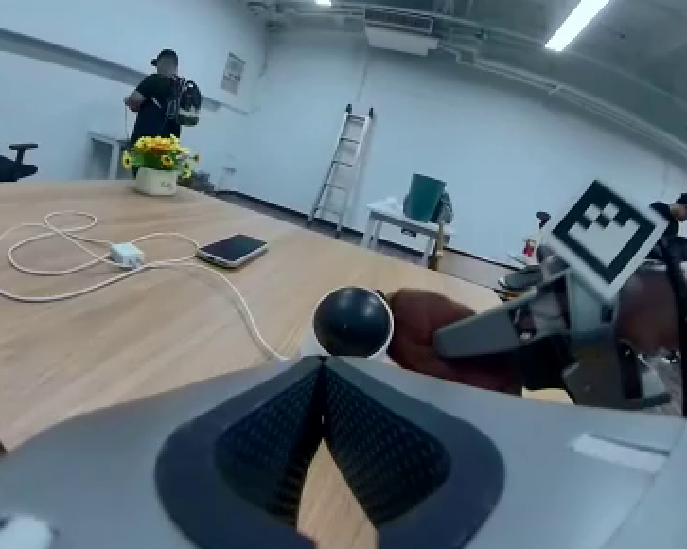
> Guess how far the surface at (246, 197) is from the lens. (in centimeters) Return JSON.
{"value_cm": 435.2}
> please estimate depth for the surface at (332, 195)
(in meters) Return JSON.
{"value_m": 4.063}
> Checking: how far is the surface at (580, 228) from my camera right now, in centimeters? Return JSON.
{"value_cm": 16.1}
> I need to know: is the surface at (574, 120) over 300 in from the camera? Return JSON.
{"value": false}
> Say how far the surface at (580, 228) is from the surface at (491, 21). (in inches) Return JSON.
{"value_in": 174.8}
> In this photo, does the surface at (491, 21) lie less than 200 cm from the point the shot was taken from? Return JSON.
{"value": false}
